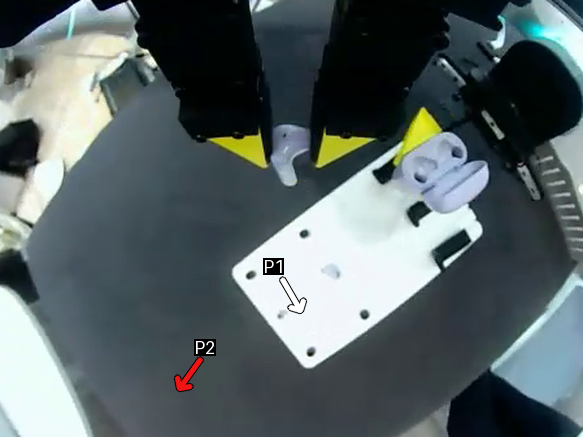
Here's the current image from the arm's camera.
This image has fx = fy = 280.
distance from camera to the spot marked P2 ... 13 inches.
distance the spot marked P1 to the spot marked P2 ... 9 inches.
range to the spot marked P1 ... 12 inches.
